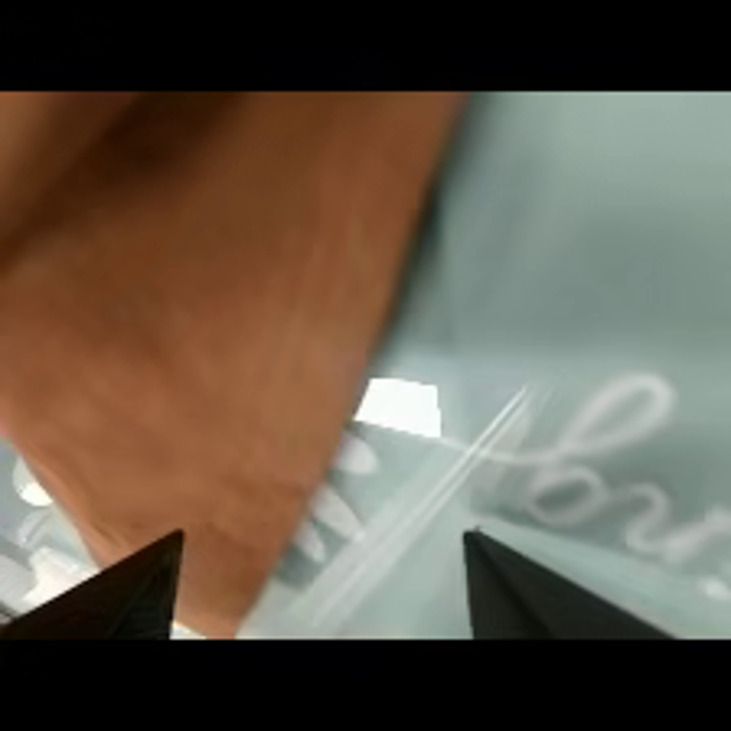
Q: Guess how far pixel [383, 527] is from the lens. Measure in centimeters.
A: about 20.0 cm
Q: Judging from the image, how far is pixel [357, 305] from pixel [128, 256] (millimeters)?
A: about 67 mm
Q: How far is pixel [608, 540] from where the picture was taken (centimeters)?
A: about 15.7 cm
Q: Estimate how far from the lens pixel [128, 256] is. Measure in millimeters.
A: about 191 mm
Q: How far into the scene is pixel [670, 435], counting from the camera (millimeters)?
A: about 136 mm
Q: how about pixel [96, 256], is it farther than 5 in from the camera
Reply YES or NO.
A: YES
